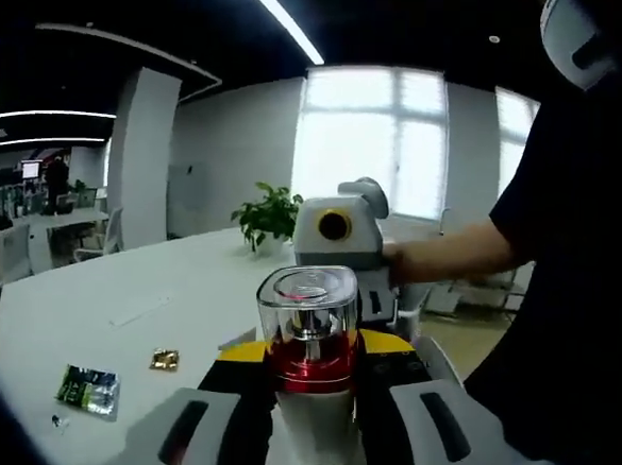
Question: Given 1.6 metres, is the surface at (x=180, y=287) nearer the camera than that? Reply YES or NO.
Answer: YES

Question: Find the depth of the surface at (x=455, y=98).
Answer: It's roughly 1.82 metres from the lens.

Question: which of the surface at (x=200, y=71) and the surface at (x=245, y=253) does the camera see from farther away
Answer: The surface at (x=200, y=71) is deeper.

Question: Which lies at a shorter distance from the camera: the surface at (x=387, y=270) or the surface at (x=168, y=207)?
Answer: The surface at (x=387, y=270) is closest.

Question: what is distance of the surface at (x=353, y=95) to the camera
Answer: The camera is 2.29 metres from the surface at (x=353, y=95).

